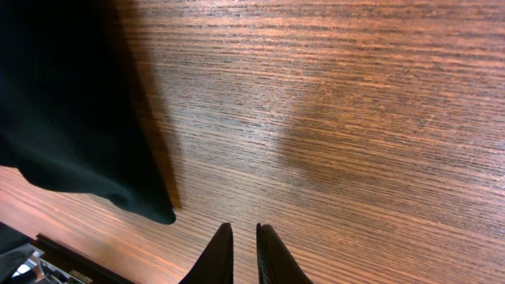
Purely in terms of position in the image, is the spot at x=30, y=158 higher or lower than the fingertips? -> Higher
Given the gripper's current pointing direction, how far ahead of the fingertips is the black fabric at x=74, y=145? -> Roughly 33 millimeters
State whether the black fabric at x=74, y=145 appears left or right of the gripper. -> Left
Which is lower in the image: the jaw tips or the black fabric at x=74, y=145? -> The jaw tips
